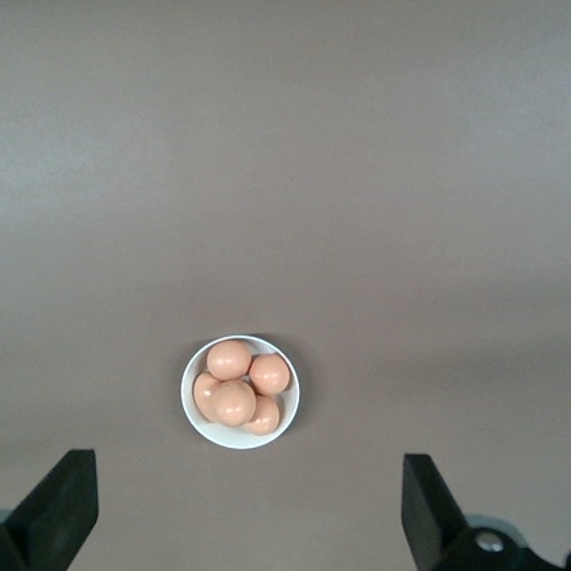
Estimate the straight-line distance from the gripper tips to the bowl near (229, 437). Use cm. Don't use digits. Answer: Thirty-nine centimetres
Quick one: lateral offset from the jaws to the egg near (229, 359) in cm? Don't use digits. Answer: Left: four centimetres
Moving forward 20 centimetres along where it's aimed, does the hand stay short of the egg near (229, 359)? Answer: Yes
